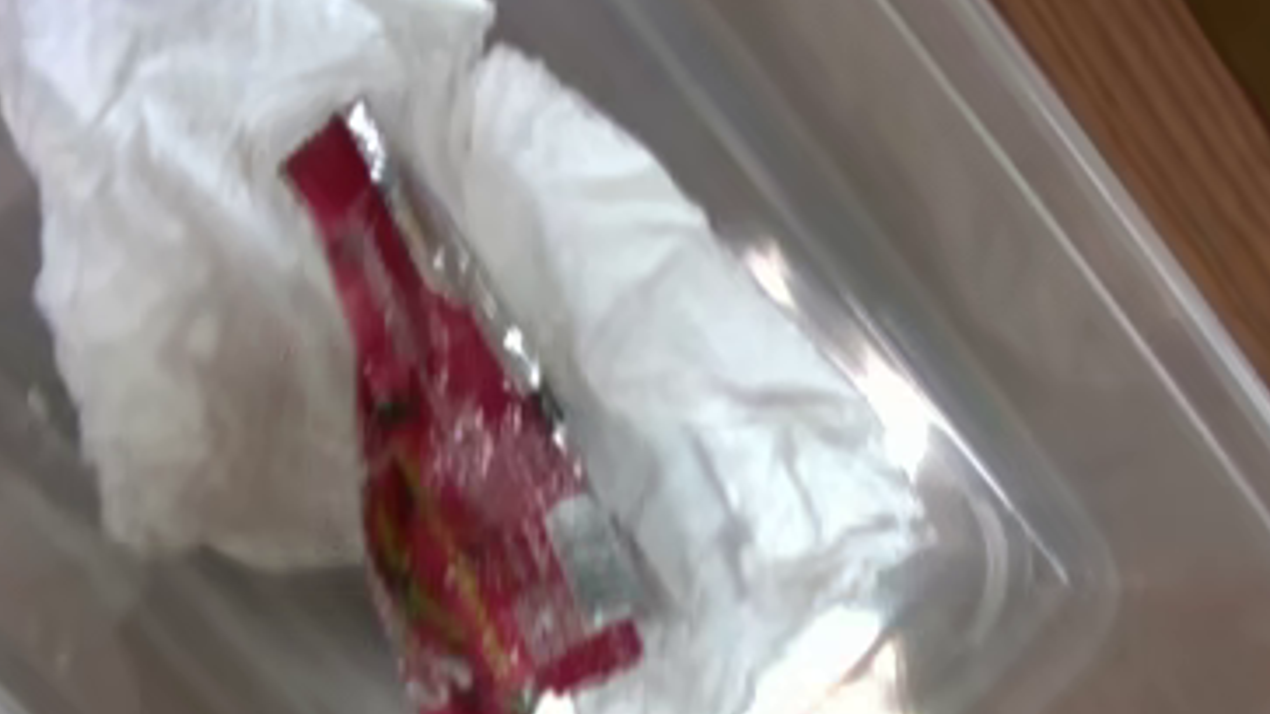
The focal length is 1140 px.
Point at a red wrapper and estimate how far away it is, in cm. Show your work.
Pixel: (495, 537)
Edges: (288, 161), (553, 690)
Span in the image = √((553 − 288)² + (690 − 161)²) = 592 px
Real span ≈ 12.3 cm
Depth = focal length × real span / span in the image = 1140 × 12.3 / 592 = 23.7 cm
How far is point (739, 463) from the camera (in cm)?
26.3
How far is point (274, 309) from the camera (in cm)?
23.6
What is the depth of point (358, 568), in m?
0.267
